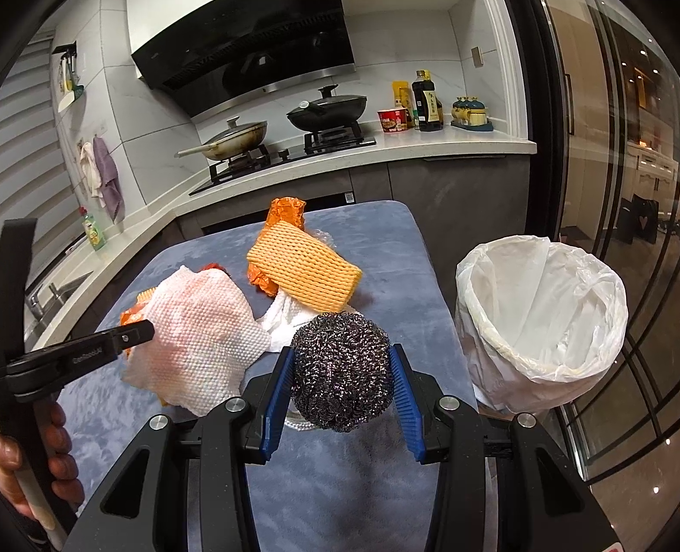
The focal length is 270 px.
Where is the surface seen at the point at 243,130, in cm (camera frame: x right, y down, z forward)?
(-38.5, -58.6, 91.1)

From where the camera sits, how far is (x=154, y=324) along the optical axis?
0.658ft

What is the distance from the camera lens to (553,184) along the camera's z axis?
24.77 inches

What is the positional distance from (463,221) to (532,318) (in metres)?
0.53

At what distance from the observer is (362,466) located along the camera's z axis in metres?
0.17

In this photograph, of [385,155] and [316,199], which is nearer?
[385,155]

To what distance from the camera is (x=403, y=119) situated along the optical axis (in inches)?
39.02

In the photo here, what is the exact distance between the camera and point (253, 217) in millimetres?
901

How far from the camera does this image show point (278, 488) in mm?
160

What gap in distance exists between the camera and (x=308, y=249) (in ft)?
1.00

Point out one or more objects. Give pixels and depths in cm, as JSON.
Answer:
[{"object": "white liner", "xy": [544, 324], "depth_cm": 37.3}, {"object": "steel wool scrubber", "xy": [341, 368], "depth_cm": 10.8}]

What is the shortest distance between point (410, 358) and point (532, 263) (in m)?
0.29

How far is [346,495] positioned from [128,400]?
30.5cm

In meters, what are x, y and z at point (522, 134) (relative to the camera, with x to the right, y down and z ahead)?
(0.633, -0.505, 0.678)

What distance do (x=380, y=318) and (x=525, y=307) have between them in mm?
304

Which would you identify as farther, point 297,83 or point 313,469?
point 297,83

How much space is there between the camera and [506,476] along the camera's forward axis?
4.9cm

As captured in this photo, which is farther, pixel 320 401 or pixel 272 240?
pixel 272 240
